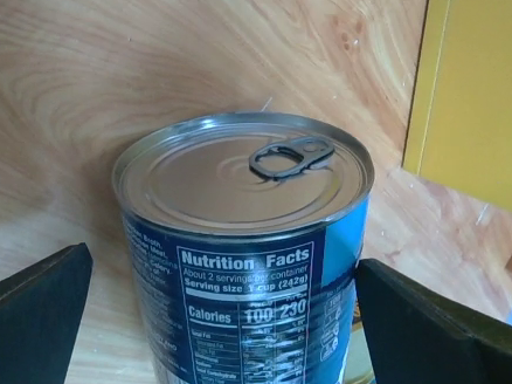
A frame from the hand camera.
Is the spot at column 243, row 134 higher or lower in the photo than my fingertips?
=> higher
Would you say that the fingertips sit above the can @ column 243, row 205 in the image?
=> no
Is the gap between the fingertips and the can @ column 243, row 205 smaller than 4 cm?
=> yes
